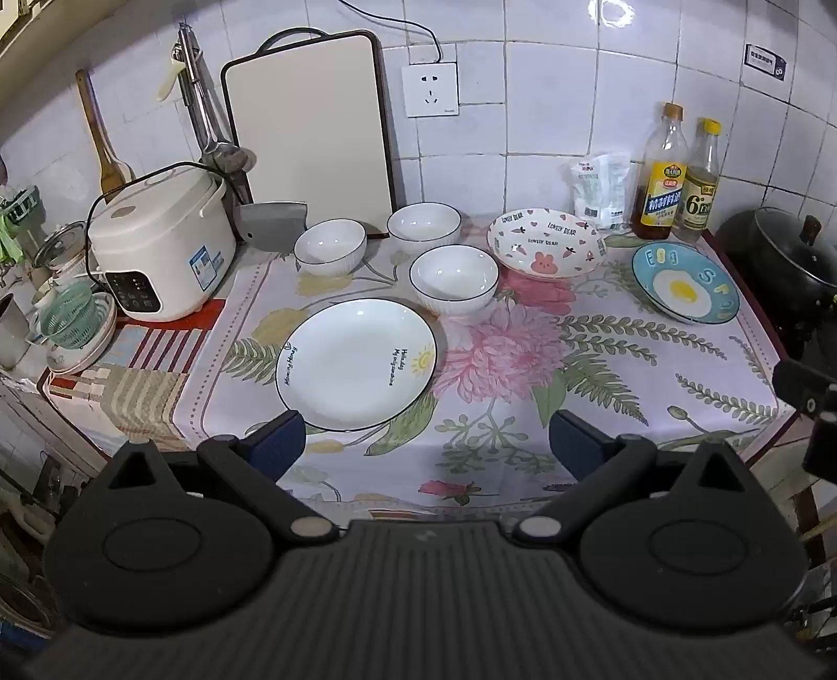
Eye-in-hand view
How should the white plate at (361,360) be displaced, using the camera's left/right, up/down and forward/back directions, so that it sits where the cutting board at (303,104) is?
(1) right: 11 cm, down: 40 cm and forward: 4 cm
(2) left: 11 cm, up: 40 cm and forward: 4 cm
(3) left: 11 cm, down: 40 cm and forward: 4 cm
(4) right: 11 cm, up: 40 cm and forward: 4 cm
(2) left: 11 cm, up: 40 cm and forward: 4 cm
With an aperture of 30 cm, is the gripper too narrow for the white plate at (361,360)?
(1) No
(2) Yes
(1) No
The rice cooker is where the white plate at (361,360) has to end up. Which way does it move, left or right?
(1) right
(2) left
(2) left
